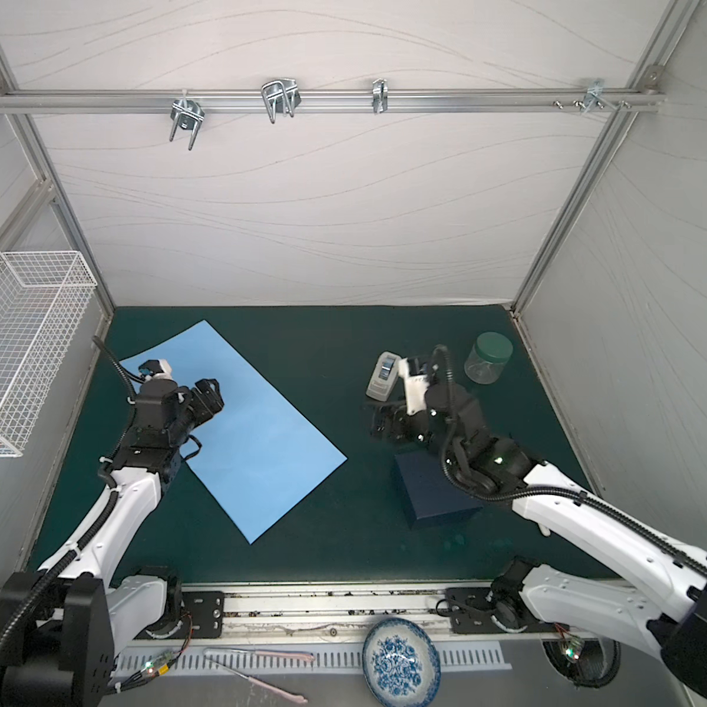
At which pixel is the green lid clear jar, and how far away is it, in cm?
(485, 362), 102.8 cm
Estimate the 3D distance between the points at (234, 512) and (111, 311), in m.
0.716
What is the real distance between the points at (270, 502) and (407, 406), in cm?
37.2
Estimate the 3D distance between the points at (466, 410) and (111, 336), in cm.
99.0
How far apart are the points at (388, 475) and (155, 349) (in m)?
0.667
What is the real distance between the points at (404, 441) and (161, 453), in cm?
38.0
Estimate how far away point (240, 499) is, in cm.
88.2
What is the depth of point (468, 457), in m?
0.582
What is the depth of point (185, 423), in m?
0.733
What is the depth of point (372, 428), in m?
0.712
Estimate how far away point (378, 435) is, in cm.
71.5
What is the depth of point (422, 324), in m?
1.221
